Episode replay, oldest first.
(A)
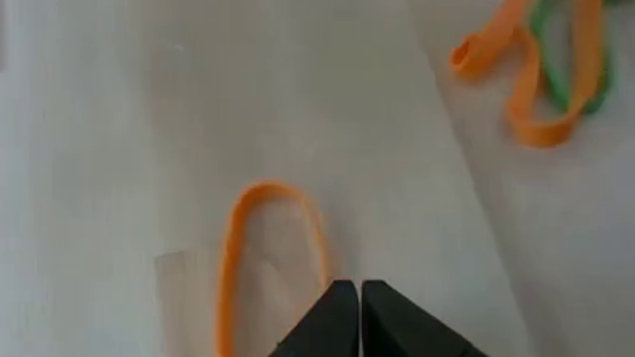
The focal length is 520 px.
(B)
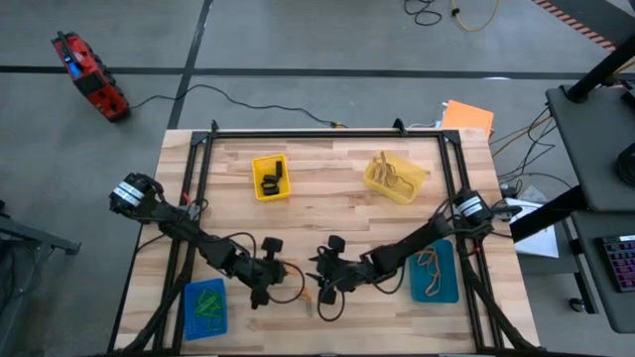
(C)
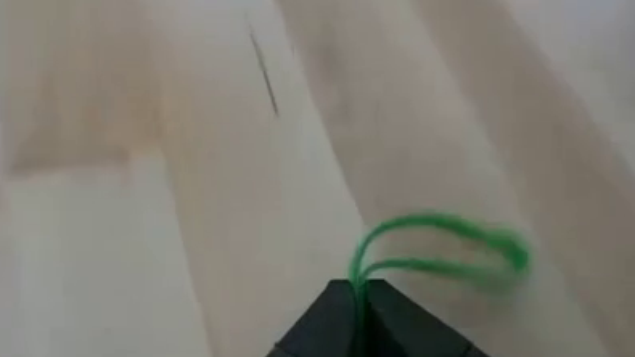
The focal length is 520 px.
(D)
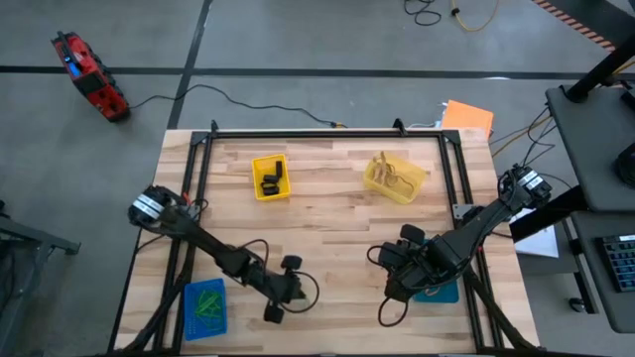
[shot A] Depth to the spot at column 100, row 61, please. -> 16.8cm
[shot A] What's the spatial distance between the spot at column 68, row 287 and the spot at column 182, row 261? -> 3.4cm
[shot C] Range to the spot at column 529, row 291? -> 12.9cm
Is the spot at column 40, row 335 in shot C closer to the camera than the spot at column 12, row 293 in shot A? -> Yes
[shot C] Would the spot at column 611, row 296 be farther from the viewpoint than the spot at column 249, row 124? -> No
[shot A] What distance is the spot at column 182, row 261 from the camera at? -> 13.9cm
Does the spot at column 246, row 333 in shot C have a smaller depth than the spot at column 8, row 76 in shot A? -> Yes
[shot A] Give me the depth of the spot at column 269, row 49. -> 15.8cm
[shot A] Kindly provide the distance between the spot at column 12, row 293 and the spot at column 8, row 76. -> 7.5cm
